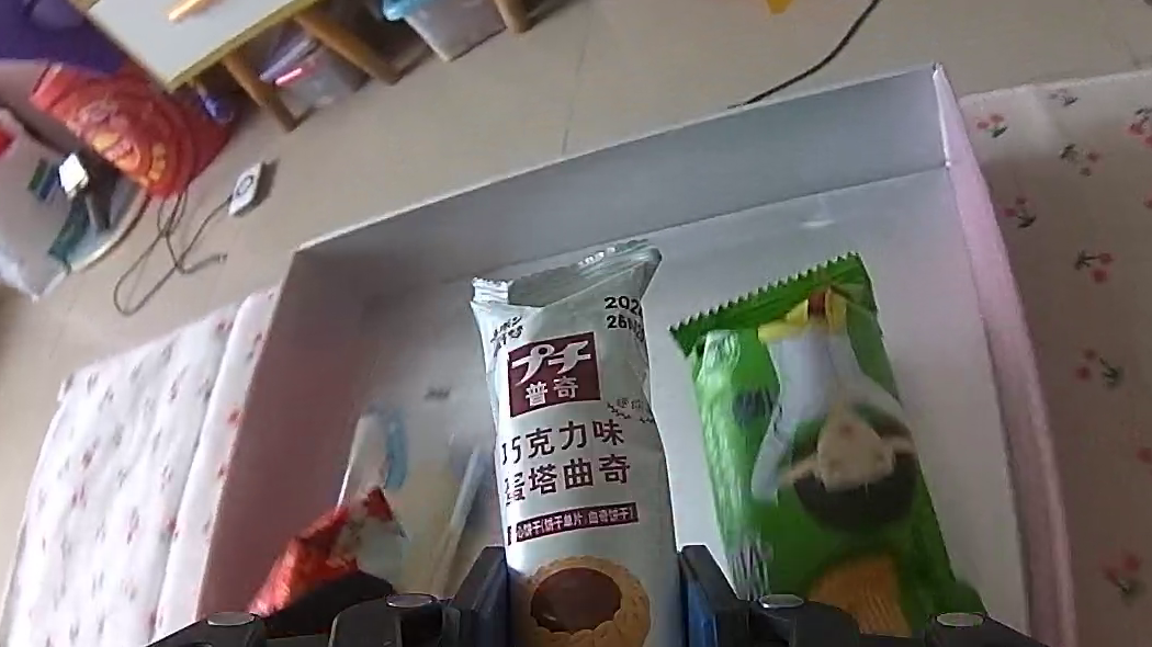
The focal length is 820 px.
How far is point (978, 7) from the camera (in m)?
0.694
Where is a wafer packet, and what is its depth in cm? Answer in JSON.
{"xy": [816, 446], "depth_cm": 17.7}
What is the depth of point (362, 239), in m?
0.302
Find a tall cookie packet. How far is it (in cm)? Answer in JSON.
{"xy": [580, 446], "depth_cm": 13.4}
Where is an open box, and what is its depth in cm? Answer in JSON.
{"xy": [971, 186], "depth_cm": 20.1}
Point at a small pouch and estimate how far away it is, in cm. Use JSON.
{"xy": [328, 545], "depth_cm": 22.0}
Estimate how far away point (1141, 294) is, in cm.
19.8
